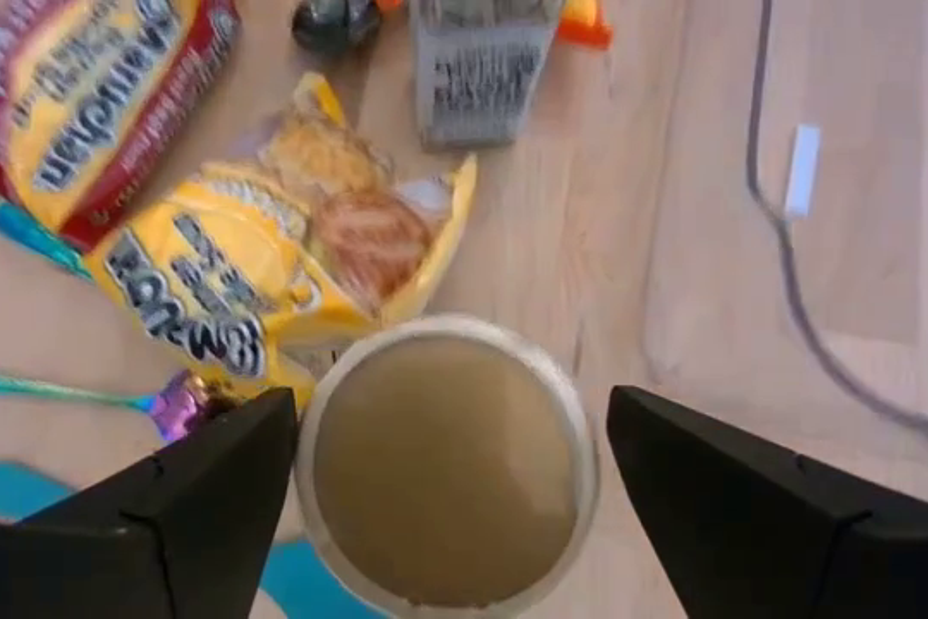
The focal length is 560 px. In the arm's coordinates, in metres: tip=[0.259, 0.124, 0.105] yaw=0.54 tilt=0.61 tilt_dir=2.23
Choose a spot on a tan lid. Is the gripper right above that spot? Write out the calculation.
Tan lid: pixel (444, 473)
Going straight down, the gripper lands at: (449, 406)
Gap right in the image ≈ -0.002 m
Gap up in the image ≈ -0.013 m
Image right, in the arm's axes = (cos(yaw), sin(yaw)) = (cos(0.54), sin(0.54)) = (0.858, 0.514)
Image up, in the arm's axes = (-sin(yaw), cos(yaw)) = (-0.514, 0.858)
Move = gap right × image right + gap up × image up = -0.002 × (0.858, 0.514) + (-0.013) × (-0.514, 0.858) = (0.005, -0.012) m
Target = tip + move = (0.259, 0.124) + (0.005, -0.012) = (0.264, 0.112) m
Length of the move = √(0.005² + (-0.012)²) = 0.013 m
Lined up (within 0.02 m)? 0.013 < 0.02, so yes
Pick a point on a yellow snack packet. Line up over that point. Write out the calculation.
Yellow snack packet: pixel (248, 274)
Going straight down, the gripper lands at: (449, 406)
Gap right in the image ≈ -0.064 m
Gap up in the image ≈ 0.047 m
Image right, in the arm's axes = (cos(yaw), sin(yaw)) = (cos(0.54), sin(0.54)) = (0.858, 0.514)
Image up, in the arm's axes = (-sin(yaw), cos(yaw)) = (-0.514, 0.858)
Move = gap right × image right + gap up × image up = -0.064 × (0.858, 0.514) + 0.047 × (-0.514, 0.858) = (-0.079, 0.007) m
Target = tip + move = (0.259, 0.124) + (-0.079, 0.007) = (0.180, 0.131) m
Length of the move = √((-0.079)² + 0.007²) = 0.079 m
Lined up before the move (within 0.02 m)? 0.079 ≥ 0.02, so no
